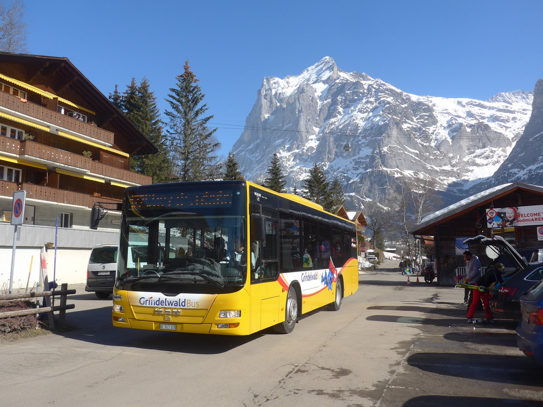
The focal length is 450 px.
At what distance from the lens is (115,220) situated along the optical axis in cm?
1170

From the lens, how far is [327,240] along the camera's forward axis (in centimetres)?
1220

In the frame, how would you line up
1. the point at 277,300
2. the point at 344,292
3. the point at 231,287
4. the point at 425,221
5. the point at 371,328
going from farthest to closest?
the point at 425,221
the point at 344,292
the point at 371,328
the point at 277,300
the point at 231,287

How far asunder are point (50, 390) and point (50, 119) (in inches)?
1203

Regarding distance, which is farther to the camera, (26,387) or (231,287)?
(231,287)

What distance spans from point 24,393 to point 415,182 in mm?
56134

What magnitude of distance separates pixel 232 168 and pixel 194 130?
882cm

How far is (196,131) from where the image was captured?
153 feet

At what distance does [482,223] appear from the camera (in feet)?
90.3

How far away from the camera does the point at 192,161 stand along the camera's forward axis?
45.2 meters

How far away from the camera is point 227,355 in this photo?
23.9 feet

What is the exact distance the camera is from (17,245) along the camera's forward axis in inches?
941

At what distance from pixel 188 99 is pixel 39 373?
43.3 meters

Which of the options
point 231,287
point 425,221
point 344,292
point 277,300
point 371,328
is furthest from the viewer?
point 425,221

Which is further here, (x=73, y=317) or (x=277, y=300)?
(x=73, y=317)

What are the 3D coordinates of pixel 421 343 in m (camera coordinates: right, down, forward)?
(2.74, 2.56, 8.34)

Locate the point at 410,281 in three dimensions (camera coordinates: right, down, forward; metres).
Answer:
(10.06, 5.69, 33.00)

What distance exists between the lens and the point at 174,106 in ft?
153

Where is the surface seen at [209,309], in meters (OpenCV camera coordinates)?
(-0.97, 1.66, 7.11)

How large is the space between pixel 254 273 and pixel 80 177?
31422 mm

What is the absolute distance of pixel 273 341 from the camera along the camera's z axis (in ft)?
27.9

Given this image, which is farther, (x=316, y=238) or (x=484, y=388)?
(x=316, y=238)

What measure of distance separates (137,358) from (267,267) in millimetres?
2605
